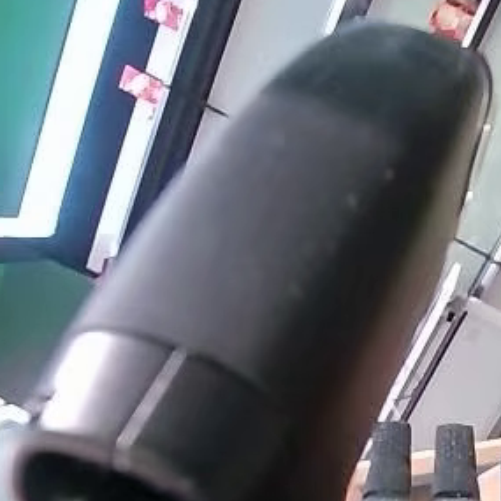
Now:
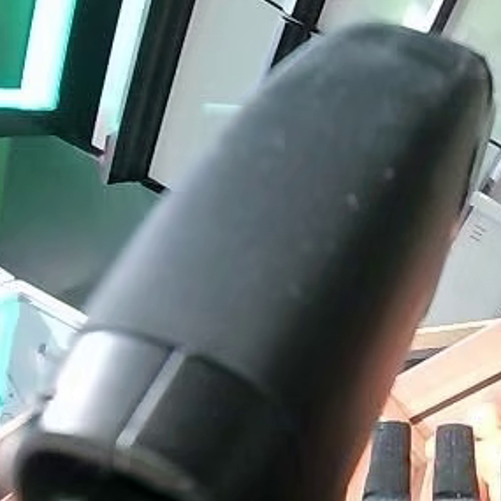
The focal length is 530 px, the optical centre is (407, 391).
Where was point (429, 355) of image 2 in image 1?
hidden
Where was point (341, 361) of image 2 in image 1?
on the gripper
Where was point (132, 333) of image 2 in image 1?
on the gripper
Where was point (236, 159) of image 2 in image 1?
on the gripper
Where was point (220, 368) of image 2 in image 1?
on the gripper
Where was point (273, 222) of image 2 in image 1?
on the gripper
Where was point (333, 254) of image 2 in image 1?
on the gripper
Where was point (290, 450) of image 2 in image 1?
on the gripper
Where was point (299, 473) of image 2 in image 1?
on the gripper
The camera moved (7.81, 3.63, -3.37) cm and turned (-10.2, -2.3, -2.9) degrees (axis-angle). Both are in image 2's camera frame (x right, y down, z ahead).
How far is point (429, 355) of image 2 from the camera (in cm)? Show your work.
Match in image 1: hidden, so can't triangulate
Estimated depth ≈ 71.4 cm
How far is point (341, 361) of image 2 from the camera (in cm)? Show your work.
Match in image 1: it moves with the camera, so can't triangulate
Estimated depth ≈ 6.0 cm
